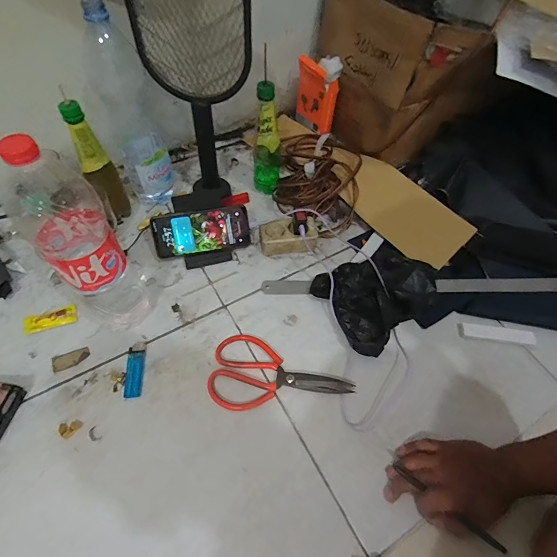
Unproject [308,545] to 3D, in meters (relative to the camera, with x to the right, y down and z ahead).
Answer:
(0.036, 0.327, 0.422)

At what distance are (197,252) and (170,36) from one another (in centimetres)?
33.2

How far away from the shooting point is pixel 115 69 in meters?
0.520

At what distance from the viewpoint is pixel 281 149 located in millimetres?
751

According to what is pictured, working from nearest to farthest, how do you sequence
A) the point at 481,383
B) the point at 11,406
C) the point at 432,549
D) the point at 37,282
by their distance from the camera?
the point at 432,549, the point at 11,406, the point at 481,383, the point at 37,282

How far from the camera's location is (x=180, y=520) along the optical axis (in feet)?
1.386

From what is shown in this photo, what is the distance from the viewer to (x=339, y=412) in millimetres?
507

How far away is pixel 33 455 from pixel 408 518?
19.76 inches

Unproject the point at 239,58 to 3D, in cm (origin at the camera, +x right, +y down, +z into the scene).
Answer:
(-5.9, -33.3, 52.4)

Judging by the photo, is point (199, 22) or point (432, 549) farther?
point (199, 22)

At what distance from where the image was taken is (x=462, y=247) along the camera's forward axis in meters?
0.668

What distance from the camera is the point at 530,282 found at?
641mm

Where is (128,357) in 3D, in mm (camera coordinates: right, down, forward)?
(-232, 123, 534)

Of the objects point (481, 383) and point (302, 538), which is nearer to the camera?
point (302, 538)

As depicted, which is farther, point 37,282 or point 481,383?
point 37,282

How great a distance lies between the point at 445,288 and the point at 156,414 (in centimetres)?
53.4

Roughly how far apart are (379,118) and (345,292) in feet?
1.298

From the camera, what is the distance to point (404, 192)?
0.705 m

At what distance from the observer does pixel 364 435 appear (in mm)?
492

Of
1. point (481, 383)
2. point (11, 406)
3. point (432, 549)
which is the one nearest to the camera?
point (432, 549)

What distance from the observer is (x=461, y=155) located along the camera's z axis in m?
0.744

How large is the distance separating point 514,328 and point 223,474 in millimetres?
524

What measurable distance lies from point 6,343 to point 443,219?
800 mm
